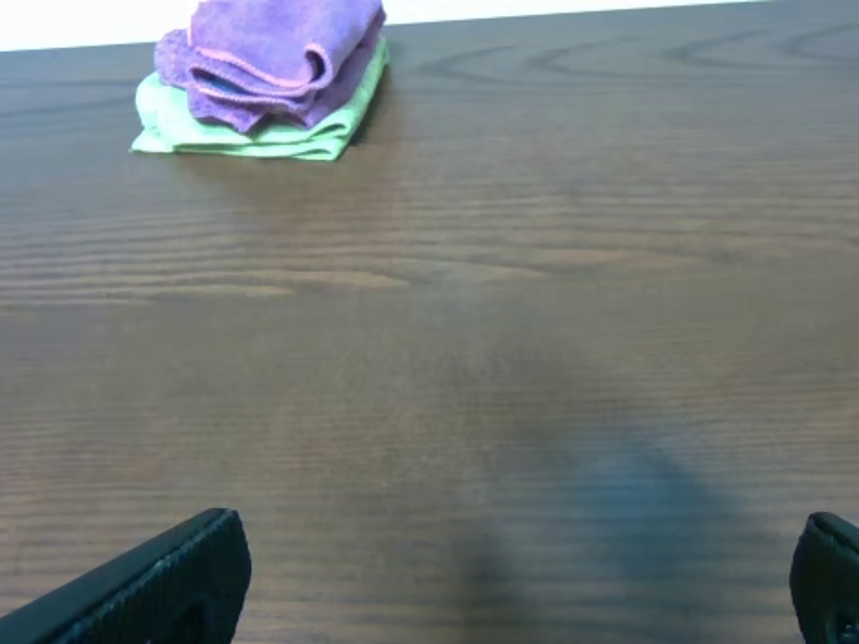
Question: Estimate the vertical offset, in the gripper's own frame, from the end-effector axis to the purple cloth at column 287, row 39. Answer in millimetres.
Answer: Up: 74 mm.

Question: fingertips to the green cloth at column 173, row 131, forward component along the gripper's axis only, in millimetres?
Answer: 346 mm.

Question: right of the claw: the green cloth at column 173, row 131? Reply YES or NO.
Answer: NO.

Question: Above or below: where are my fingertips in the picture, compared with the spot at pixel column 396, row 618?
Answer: Above.

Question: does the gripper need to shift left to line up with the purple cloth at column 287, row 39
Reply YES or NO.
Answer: YES.

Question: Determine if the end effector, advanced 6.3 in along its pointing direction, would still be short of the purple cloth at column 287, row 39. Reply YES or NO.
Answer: YES.

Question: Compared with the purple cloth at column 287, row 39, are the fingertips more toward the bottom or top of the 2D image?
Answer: Bottom.

